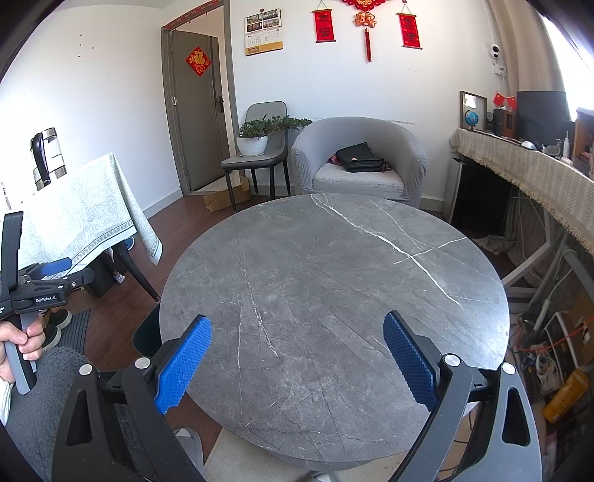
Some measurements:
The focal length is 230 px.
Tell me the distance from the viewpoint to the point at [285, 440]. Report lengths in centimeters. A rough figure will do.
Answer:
12 cm, roughly.
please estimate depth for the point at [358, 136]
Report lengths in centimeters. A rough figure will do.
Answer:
Looks like 138 cm.
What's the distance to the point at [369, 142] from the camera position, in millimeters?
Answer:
1369 mm from the camera.
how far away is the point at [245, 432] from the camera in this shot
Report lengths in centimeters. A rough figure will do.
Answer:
Maybe 13 cm.
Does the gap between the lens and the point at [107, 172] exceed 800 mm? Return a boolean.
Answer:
false
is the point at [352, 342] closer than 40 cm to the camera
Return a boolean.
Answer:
true
